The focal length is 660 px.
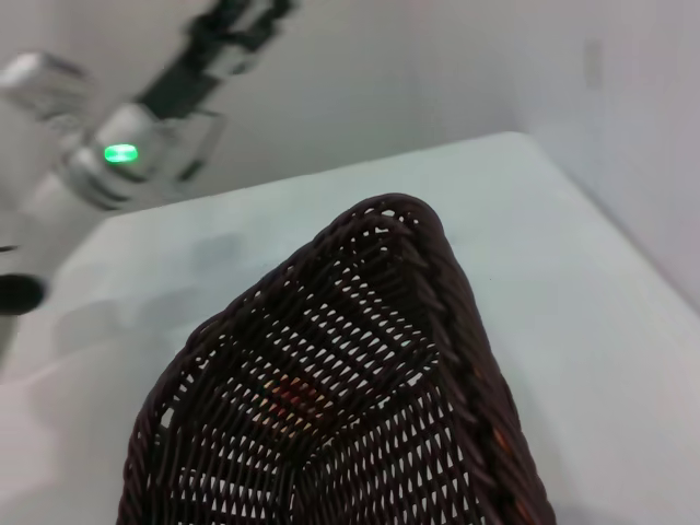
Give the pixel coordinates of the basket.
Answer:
(372,372)

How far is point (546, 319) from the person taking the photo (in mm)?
582

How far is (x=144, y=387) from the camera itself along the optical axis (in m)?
0.608

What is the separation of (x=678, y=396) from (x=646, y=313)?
0.098 metres

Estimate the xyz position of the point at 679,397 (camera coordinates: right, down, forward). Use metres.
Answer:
(0.237, 0.098, 0.492)

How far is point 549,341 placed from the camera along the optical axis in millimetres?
561

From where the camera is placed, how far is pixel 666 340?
0.541 meters

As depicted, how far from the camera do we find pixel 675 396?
1.618 feet

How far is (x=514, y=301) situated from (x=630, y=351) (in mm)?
110

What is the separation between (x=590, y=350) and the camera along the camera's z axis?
546 millimetres

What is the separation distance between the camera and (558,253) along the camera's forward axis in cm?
66.2

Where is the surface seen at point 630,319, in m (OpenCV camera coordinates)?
(0.233, 0.048, 0.569)

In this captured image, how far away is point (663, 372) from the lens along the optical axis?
514 mm
